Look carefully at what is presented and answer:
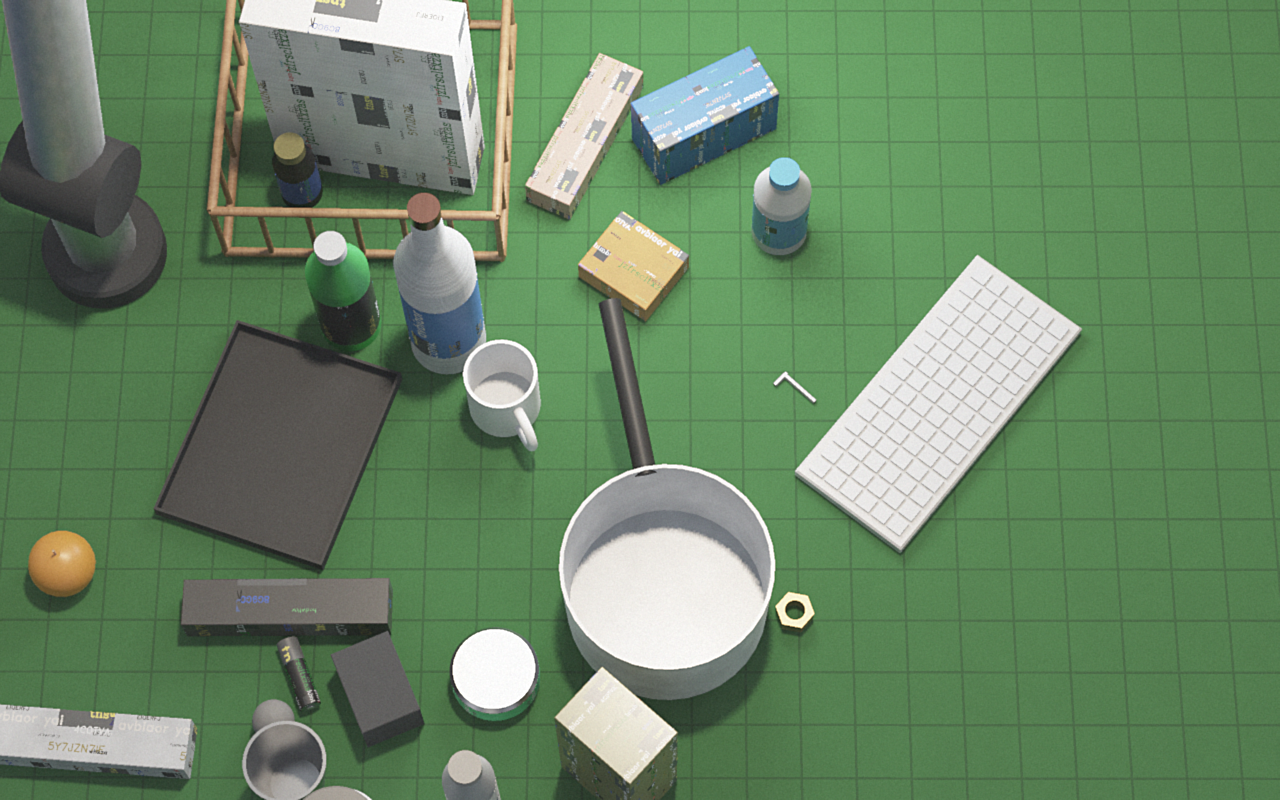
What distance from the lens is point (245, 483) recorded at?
2.633 metres

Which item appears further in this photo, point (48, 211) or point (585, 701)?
point (48, 211)

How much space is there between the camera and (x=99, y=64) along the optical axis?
2814mm

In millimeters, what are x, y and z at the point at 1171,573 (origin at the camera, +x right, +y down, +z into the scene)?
(516, 169, 2593)

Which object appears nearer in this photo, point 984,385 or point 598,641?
point 598,641

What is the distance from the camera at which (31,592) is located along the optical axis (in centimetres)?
259.5

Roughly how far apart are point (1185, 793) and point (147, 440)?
106.5 cm

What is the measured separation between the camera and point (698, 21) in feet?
9.275

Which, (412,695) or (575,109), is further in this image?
(575,109)

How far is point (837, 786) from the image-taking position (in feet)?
8.257

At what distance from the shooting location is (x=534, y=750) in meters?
2.532

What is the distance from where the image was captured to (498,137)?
8.727 feet

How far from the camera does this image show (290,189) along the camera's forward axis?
2.703 m

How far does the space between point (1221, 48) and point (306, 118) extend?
37.81 inches

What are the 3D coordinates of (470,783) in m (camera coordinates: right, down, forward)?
(-0.151, 0.341, 2.371)

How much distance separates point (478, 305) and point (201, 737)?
1.611 feet

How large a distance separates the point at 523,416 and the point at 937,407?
0.412 metres
